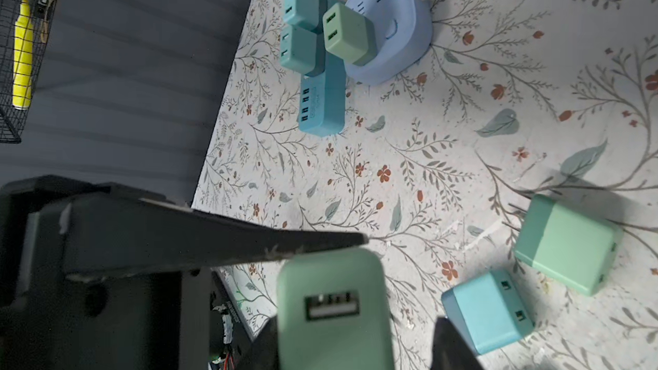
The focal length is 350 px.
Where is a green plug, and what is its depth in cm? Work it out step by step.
Location: (339, 351)
Edge pixels: (278, 354), (392, 350)
Size in the image = √((392 − 278)² + (354 − 350)²) = 114 px
Physical size ≈ 2.5 cm
Distance = focal length × physical size ÷ size in the image = 350 × 2.5 ÷ 114 = 7.7 cm
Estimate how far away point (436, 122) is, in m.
0.312
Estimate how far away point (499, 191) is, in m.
0.260
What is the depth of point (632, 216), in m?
0.202
